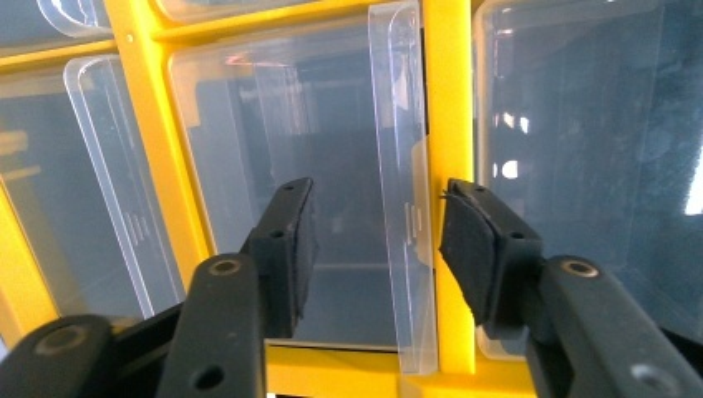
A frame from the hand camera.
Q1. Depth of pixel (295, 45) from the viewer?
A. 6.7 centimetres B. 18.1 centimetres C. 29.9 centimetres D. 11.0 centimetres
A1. D

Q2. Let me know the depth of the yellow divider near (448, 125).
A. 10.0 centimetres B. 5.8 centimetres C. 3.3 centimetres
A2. A

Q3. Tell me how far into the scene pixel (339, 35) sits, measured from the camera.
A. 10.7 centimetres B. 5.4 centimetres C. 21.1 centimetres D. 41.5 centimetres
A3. A

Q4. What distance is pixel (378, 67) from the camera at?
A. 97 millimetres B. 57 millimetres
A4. A

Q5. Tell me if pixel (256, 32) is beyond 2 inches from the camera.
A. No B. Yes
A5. B

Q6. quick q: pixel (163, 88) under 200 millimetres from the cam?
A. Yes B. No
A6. A

